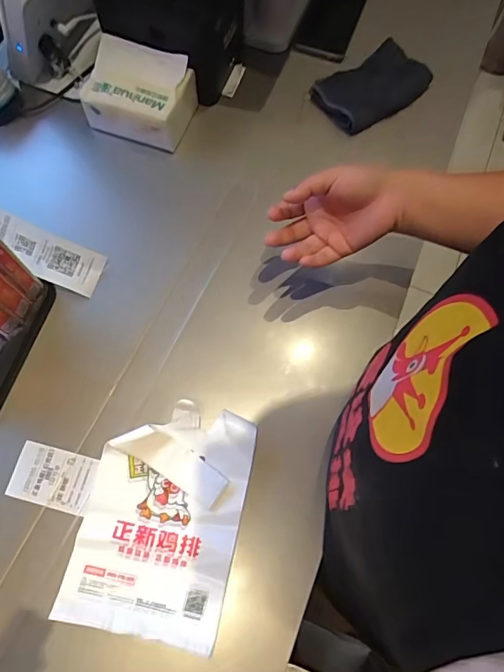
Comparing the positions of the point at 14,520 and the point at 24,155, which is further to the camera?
the point at 24,155

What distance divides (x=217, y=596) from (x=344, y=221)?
0.377 meters

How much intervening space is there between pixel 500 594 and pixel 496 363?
3.89 inches

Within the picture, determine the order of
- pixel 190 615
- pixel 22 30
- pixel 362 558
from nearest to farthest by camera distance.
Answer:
pixel 362 558
pixel 190 615
pixel 22 30

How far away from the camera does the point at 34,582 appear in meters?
0.442

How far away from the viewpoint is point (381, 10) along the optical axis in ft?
2.478

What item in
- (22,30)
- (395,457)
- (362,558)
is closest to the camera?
(395,457)

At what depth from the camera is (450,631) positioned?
20.6cm

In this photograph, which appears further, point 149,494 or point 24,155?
point 24,155

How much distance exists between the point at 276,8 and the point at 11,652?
0.809 meters

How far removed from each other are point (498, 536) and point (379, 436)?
0.114 meters

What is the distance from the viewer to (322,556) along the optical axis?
1.459 feet

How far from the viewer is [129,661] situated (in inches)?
16.95

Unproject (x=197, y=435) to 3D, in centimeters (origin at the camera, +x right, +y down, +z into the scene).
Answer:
(-5.6, 10.1, 47.2)

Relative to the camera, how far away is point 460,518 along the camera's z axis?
217 mm

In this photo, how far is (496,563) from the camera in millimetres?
194

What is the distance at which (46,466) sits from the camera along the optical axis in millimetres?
473

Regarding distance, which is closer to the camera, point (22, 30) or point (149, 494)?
point (149, 494)

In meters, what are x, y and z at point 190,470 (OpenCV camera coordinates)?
(-0.062, 0.136, 0.469)

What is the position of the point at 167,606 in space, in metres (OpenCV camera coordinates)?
(-0.079, 0.253, 0.432)

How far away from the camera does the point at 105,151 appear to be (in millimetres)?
631

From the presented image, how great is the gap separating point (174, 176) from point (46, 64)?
8.54 inches

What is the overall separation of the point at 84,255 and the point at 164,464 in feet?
0.836
